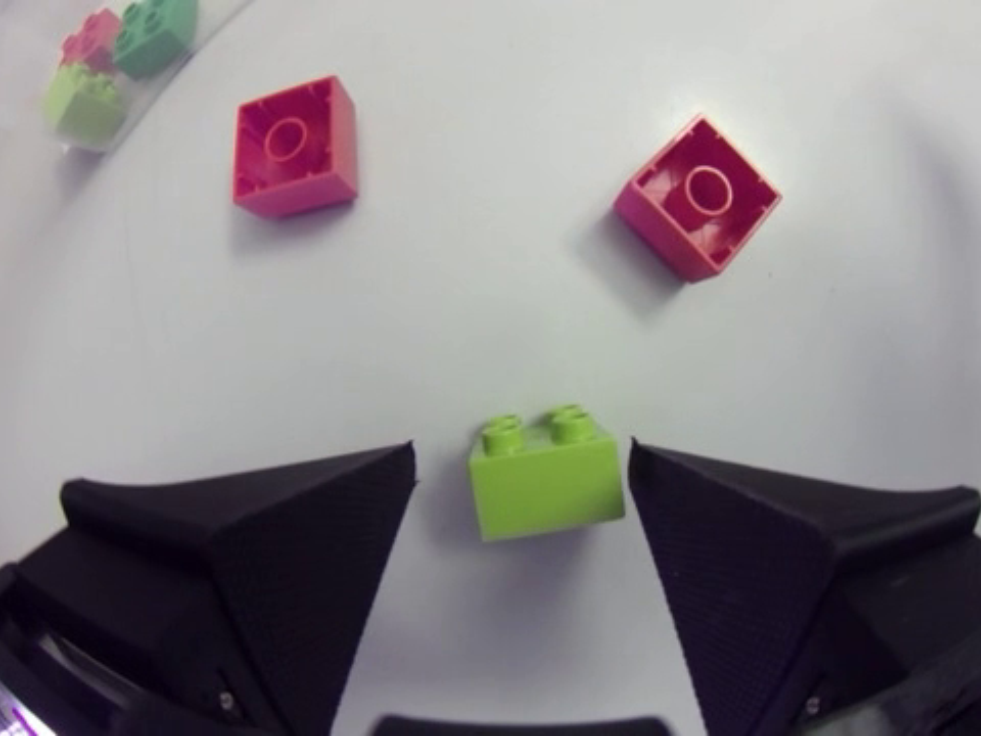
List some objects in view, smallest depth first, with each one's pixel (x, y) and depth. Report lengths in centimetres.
- lime green toy block: [563, 471], 8.8 cm
- red toy block: [295, 152], 10.5 cm
- red toy block: [697, 201], 11.5 cm

